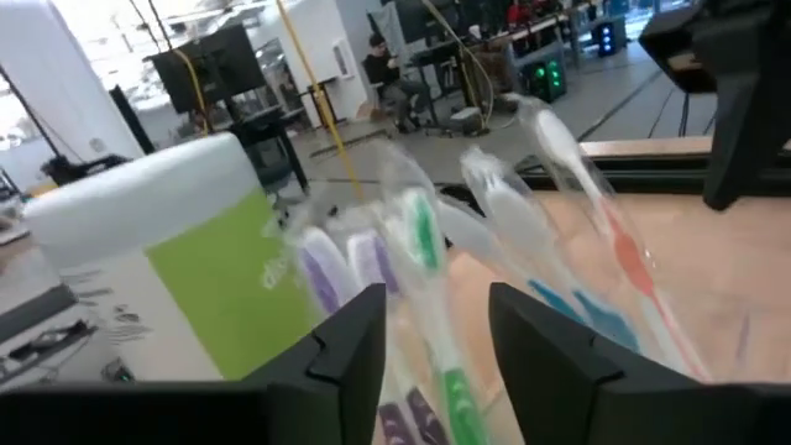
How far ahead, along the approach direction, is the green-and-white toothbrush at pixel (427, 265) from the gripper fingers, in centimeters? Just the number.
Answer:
2.9
